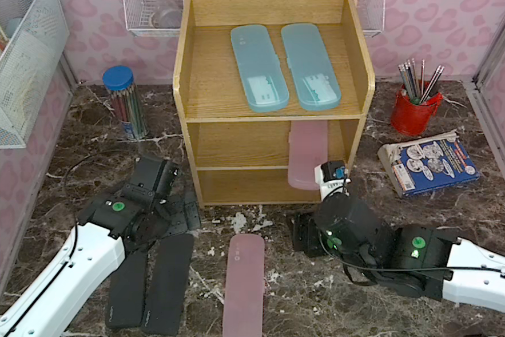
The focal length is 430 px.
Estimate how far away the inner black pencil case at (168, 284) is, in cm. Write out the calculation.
Physical span ≈ 9.3 cm
Endpoints: (145, 282), (190, 285)
Apparent span = sqrt((190 - 145)^2 + (285 - 282)^2) = 45 px
Depth = focal length * physical span / apparent span = 430 * 9.3 / 45 = 88.9 cm
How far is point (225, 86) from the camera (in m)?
0.78
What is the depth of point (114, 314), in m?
0.81
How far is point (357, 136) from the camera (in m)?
0.78
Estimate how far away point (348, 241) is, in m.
0.55
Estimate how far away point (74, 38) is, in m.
1.17
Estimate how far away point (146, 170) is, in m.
0.63
